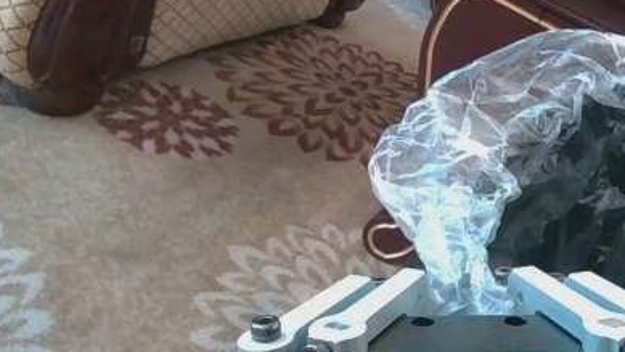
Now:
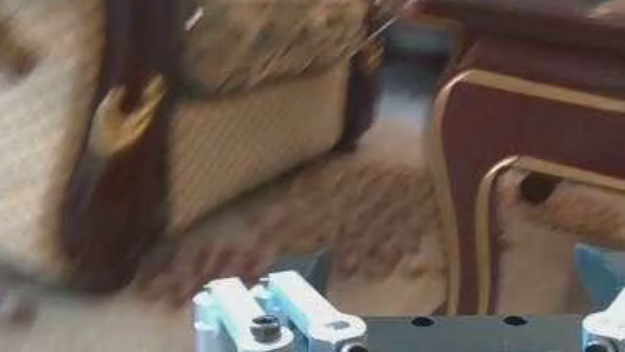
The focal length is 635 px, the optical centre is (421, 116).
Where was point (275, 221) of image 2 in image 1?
[246, 79]
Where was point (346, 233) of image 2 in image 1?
[314, 109]
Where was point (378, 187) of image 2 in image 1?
[353, 69]
